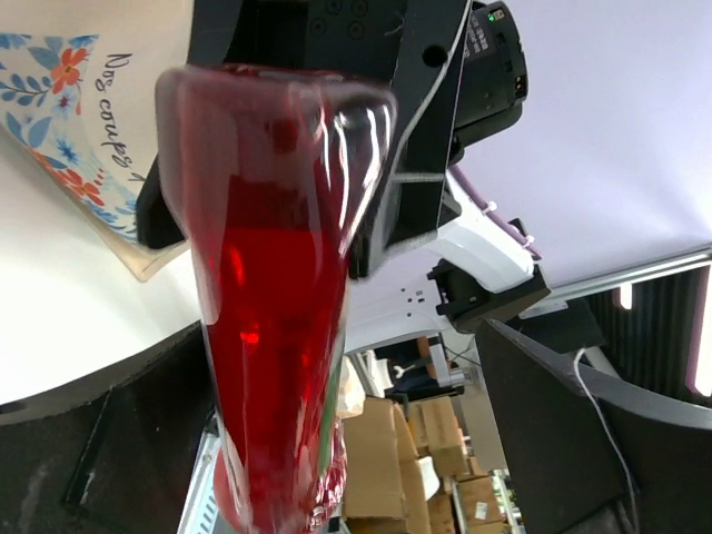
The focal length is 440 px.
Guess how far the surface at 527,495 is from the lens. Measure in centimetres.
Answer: 10.6 centimetres
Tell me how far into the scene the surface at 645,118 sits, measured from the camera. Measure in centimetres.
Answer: 75.5 centimetres
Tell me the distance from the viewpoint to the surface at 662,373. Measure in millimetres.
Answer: 2924 millimetres
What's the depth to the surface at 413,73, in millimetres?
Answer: 138 millimetres
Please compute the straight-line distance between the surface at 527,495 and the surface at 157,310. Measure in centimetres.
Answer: 51.5 centimetres
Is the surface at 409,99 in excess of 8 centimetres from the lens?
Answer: Yes
